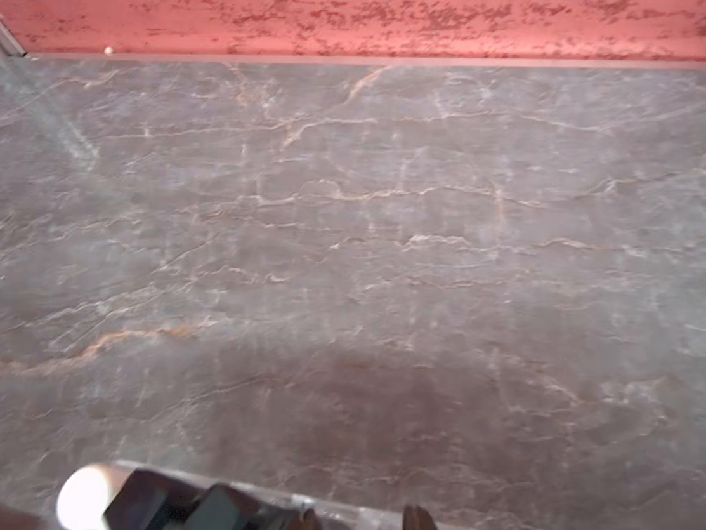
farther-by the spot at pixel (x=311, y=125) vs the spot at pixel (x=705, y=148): 3 inches
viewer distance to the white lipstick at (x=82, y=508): 5 inches
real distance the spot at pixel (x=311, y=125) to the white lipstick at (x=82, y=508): 11 inches
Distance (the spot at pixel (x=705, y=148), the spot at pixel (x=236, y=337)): 12 inches
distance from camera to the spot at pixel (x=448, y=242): 11 inches
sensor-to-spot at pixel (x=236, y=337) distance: 10 inches
